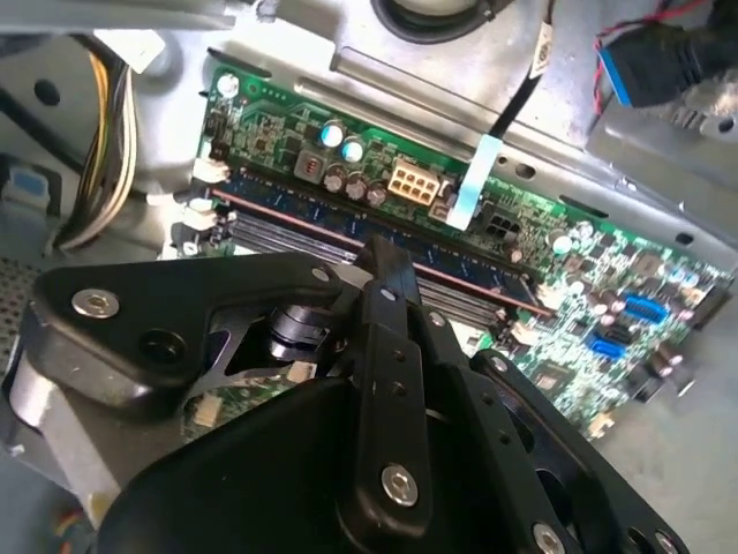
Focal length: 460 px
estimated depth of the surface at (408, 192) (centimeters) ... 18
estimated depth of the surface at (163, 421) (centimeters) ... 7
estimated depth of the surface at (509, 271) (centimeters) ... 20
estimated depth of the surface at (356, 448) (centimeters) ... 7
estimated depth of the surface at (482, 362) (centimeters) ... 11
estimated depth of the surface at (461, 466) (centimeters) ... 8
